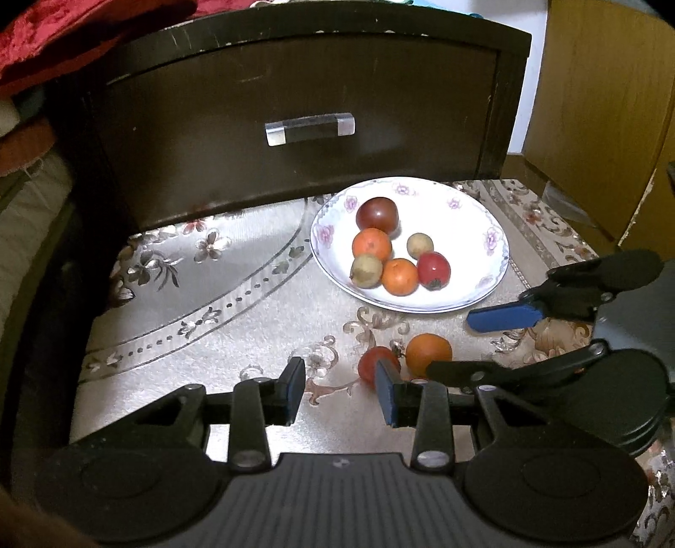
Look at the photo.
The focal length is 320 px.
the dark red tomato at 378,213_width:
3.9 centimetres.
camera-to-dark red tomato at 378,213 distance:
27.7 centimetres.
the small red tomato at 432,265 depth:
24.8 centimetres.
